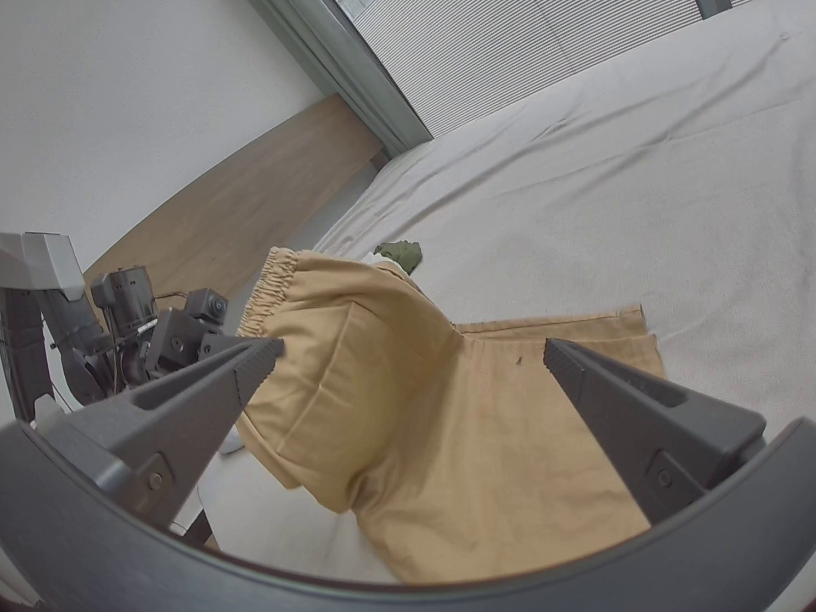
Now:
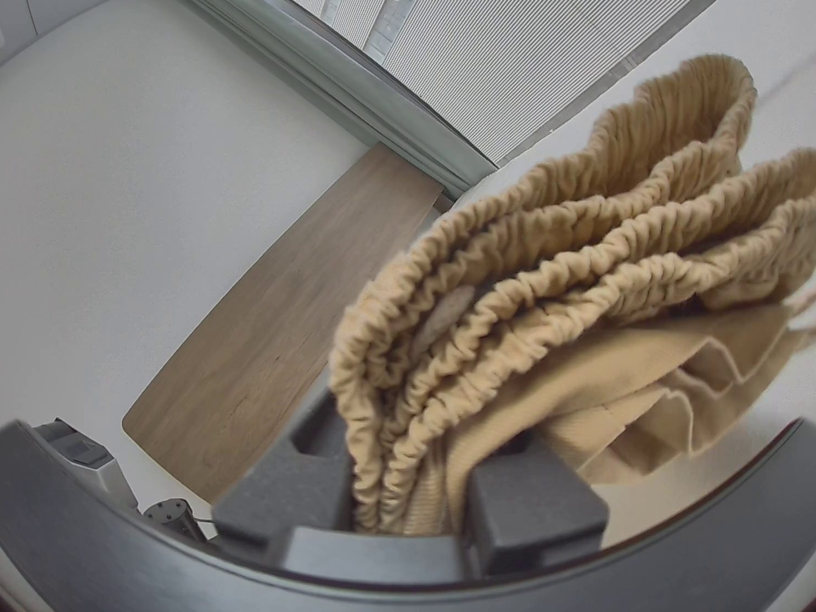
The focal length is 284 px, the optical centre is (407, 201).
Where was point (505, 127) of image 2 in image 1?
[450, 106]
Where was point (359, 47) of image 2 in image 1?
[337, 1]
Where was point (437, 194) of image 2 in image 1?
[376, 150]
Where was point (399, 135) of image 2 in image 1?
[355, 90]
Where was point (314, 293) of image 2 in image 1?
[255, 208]
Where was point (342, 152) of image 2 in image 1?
[301, 93]
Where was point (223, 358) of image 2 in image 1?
[163, 252]
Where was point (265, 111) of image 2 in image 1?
[239, 39]
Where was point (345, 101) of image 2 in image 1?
[315, 48]
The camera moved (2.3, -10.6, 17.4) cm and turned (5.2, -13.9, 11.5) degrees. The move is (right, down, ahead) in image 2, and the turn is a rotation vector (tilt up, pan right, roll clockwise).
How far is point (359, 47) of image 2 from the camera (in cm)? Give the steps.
In image 1: (337, 1)
Lens distortion: too large to triangulate
Estimated depth ≈ 123.0 cm
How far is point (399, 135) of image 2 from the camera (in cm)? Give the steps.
In image 1: (355, 90)
Lens distortion: small
Corrected for the turn = (355, 90) rotated by (-5.2, 13.9, -11.5) degrees = (407, 126)
Disparity in y = 126 - 135 = -9 px, too small to triangulate
Estimated depth ≈ 125.7 cm
